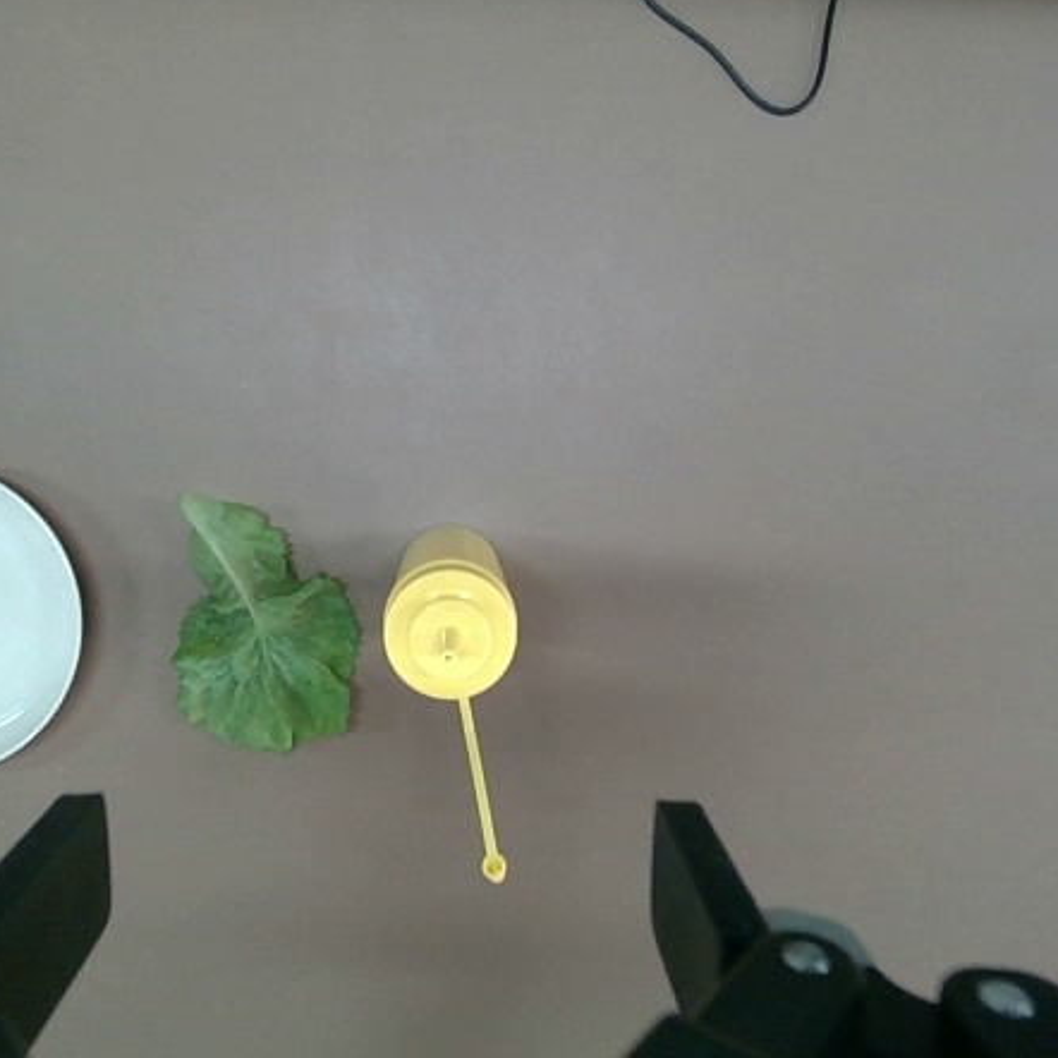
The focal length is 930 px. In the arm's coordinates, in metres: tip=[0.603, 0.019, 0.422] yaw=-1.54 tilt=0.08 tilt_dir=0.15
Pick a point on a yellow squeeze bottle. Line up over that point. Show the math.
Yellow squeeze bottle: at (453, 621)
Going straight down, the gripper lands at: (427, 599)
Gap right in the image ≈ 0.012 m
Gap up in the image ≈ -0.008 m
Image right, in the arm's axes = (cos(yaw), sin(yaw)) = (cos(-1.54), sin(-1.54)) = (0.031, -1.000)
Image up, in the arm's axes = (-sin(yaw), cos(yaw)) = (1.000, 0.031)
Move = gap right × image right + gap up × image up = 0.012 × (0.031, -1.000) + (-0.008) × (1.000, 0.031) = (-0.008, -0.012) m
New position = tip + move = (0.603, 0.019) + (-0.008, -0.012) = (0.595, 0.007) m
Distance to move = √((-0.008)² + (-0.012)²) = 0.014 m
Already lined up (within 0.02 m)? 0.014 < 0.02, so yes
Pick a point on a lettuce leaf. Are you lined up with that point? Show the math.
Lettuce leaf: at (266, 652)
Going straight down, the gripper lands at: (427, 599)
Gap right in the image ≈ -0.104 m
Gap up in the image ≈ -0.056 m
Image right, in the arm's axes = (cos(yaw), sin(yaw)) = (cos(-1.54), sin(-1.54)) = (0.031, -1.000)
Image up, in the arm's axes = (-sin(yaw), cos(yaw)) = (1.000, 0.031)
Move = gap right × image right + gap up × image up = -0.104 × (0.031, -1.000) + (-0.056) × (1.000, 0.031) = (-0.059, 0.102) m
New position = tip + move = (0.603, 0.019) + (-0.059, 0.102) = (0.544, 0.121) m
Distance to move = √((-0.059)² + 0.102²) = 0.118 m
Lined up (within 0.02 m)? 0.118 ≥ 0.02, so no
